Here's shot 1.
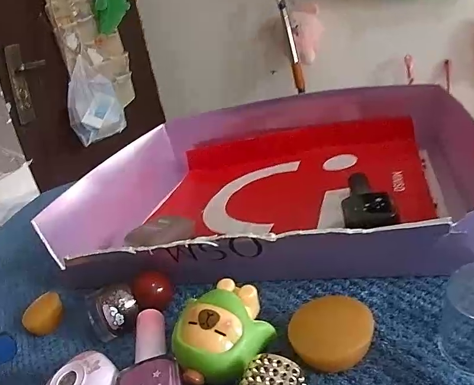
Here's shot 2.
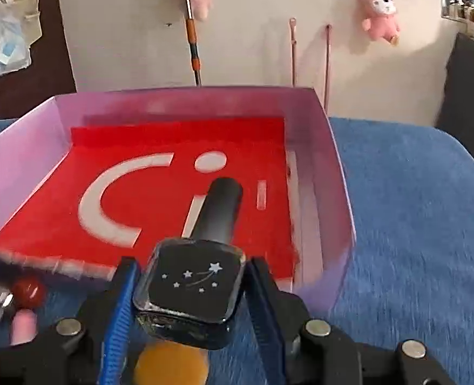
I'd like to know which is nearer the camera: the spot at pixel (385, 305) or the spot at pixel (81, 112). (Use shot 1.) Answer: The spot at pixel (385, 305)
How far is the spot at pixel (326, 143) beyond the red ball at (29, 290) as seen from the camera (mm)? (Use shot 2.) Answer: 69 millimetres
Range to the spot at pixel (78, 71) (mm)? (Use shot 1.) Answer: 1100 millimetres
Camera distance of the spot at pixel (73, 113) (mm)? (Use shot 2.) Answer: 366 millimetres
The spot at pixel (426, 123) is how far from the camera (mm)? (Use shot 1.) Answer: 331 millimetres
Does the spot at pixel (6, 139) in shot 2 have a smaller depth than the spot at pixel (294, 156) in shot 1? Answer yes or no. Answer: Yes
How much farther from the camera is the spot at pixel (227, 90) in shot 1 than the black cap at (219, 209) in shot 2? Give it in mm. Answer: 1391 millimetres
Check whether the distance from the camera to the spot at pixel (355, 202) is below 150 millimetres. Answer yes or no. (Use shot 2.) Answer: No
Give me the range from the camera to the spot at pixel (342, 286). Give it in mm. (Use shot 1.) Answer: 187 millimetres
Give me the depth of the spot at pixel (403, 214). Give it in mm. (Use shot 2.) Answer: 271 millimetres
